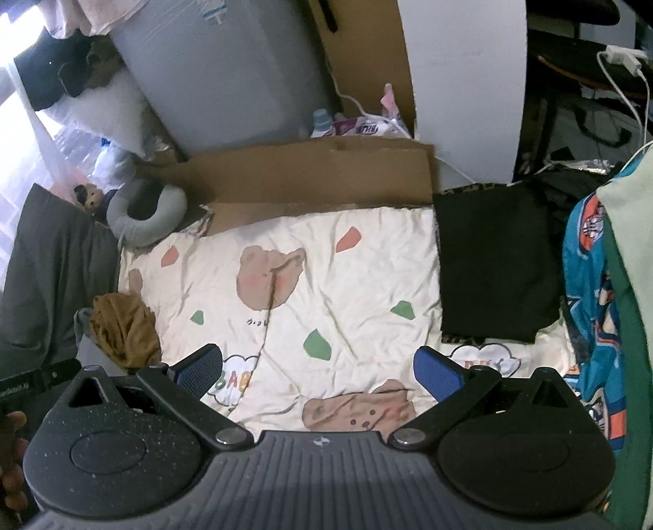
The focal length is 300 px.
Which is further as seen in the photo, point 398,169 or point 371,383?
point 398,169

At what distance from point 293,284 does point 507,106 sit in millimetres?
643

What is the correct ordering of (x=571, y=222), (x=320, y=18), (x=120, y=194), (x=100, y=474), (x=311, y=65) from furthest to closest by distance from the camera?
1. (x=120, y=194)
2. (x=311, y=65)
3. (x=320, y=18)
4. (x=571, y=222)
5. (x=100, y=474)

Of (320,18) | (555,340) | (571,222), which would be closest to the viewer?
(571,222)

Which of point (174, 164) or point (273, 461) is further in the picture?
point (174, 164)

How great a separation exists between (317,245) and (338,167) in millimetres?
208

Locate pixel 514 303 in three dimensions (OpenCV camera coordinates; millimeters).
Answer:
(368, 49, 510)

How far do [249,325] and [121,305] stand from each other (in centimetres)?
43.8

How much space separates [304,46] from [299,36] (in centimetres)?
3.7

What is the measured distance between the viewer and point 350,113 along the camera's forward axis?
84.6 centimetres

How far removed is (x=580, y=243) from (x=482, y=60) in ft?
1.266

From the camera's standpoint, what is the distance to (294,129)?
770mm

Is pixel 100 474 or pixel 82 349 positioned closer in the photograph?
pixel 100 474

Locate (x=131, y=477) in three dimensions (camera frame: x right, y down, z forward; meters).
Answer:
(-0.037, 0.038, 0.039)

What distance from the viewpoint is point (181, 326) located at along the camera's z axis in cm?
78.4

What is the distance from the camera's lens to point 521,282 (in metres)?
0.509

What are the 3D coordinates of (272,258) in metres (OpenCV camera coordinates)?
(-0.139, -0.052, 0.800)

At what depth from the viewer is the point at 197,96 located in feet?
2.255

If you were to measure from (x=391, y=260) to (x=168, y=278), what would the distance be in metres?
0.651

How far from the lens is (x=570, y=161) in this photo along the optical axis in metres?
0.580

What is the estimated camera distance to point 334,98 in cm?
88.2

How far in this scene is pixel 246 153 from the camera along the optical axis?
2.610ft

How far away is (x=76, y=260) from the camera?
0.743 metres
